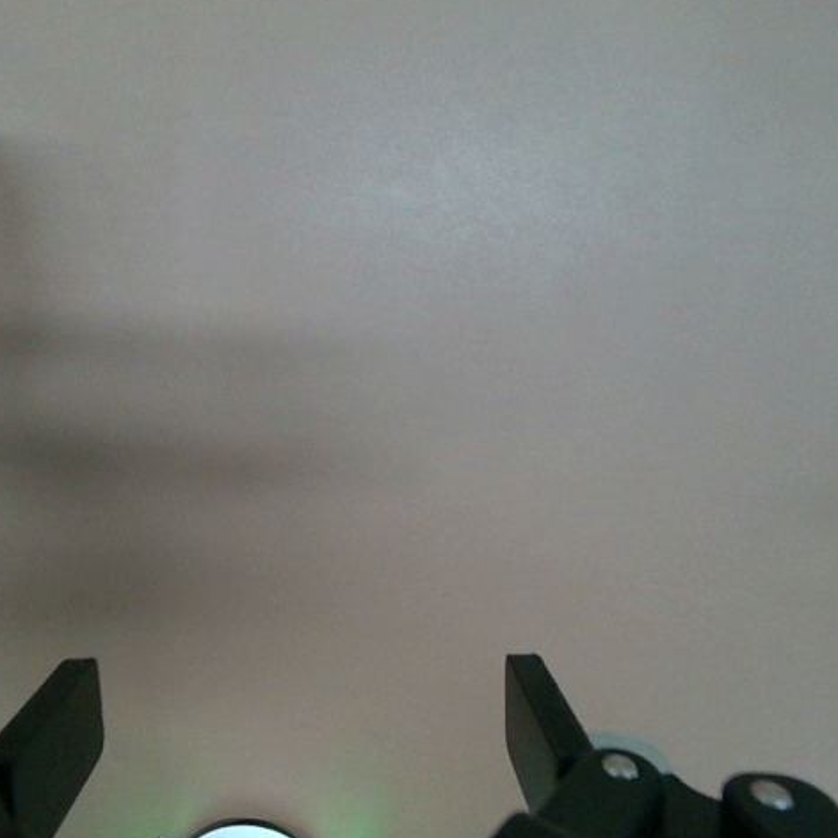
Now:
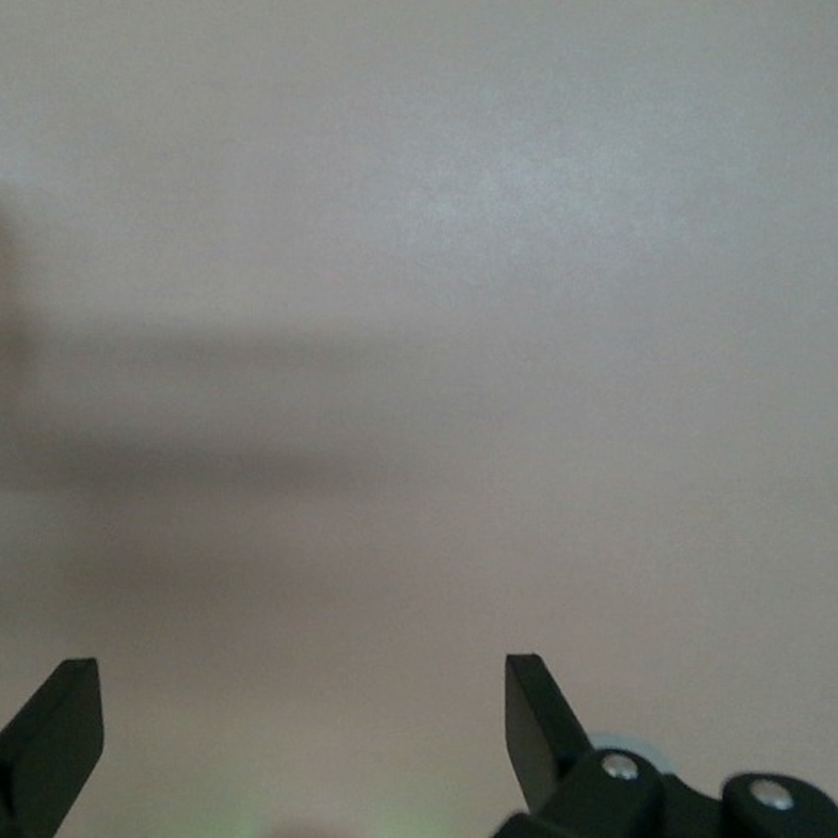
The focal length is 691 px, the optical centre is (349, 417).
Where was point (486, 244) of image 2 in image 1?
[437, 229]
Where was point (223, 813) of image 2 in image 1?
[167, 788]
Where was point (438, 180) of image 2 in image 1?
[392, 165]
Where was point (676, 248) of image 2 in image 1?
[615, 240]
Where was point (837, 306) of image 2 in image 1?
[756, 300]
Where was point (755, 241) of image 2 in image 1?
[686, 236]
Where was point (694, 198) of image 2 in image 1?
[632, 193]
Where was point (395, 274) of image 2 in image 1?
[349, 255]
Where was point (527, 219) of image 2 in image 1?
[476, 207]
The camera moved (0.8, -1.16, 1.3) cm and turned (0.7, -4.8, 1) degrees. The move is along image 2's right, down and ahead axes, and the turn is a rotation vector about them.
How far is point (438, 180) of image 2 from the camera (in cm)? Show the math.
In image 1: (392, 165)
Lens distortion: small
Corrected for the turn = (392, 165) rotated by (-0.7, 4.8, -1) degrees = (446, 171)
Shift in y = 171 - 180 = -9 px, too small to triangulate
Estimated depth ~ 51.5 cm
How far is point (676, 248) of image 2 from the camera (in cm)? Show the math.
In image 1: (615, 240)
Lens distortion: small
Corrected for the turn = (615, 240) rotated by (-0.7, 4.8, -1) degrees = (680, 237)
Shift in y = 237 - 248 = -11 px
Pixels from centre = 237 - 417 = -180 px
Depth = (focal length * move down - pixels from centre * move ahead) / shift = (691 * (-1.16) - (-180) * 1.3) / (-11) = (-801.56 - (-234)) / (-11) = -567.56 / (-11) = 51.6 cm
